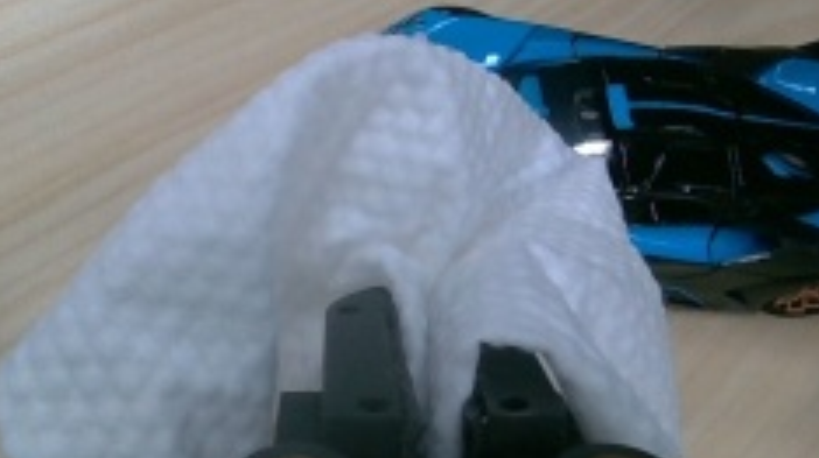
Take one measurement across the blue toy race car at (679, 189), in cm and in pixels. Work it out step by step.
Physical span ~ 6.0 cm
Opposite edges: (673, 303), (687, 48)
Apparent span = sqrt((687 - 673)**2 + (303 - 48)**2) = 255 px
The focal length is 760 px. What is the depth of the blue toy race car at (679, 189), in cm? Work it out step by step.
Distance from the camera = focal length * physical span / apparent span = 760 * 6.0 / 255 = 17.9 cm
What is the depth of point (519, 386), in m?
0.079
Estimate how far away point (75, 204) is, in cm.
16.4
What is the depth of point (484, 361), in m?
0.084
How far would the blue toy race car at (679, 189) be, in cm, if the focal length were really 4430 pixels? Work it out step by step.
Distance from the camera = focal length * physical span / apparent span = 4430 * 6.0 / 255 = 104.2 cm
